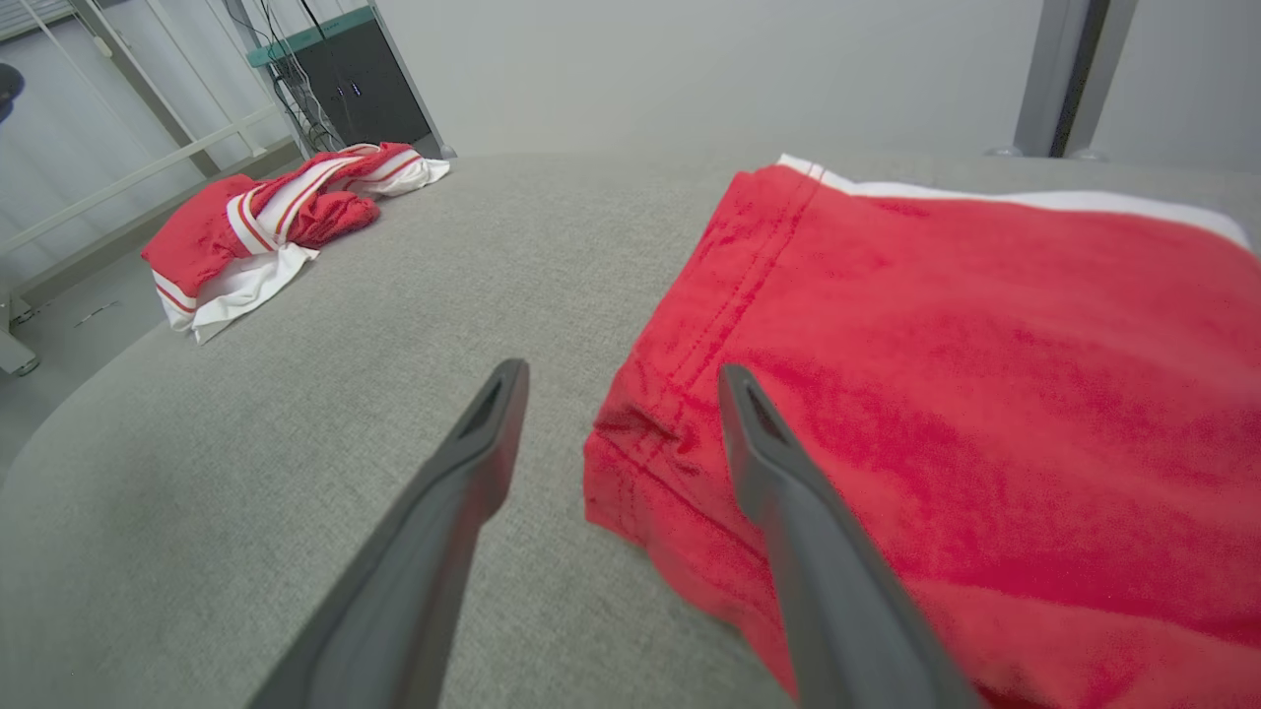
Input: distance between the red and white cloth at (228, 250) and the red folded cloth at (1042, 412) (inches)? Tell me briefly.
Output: Looks like 18.4 inches.
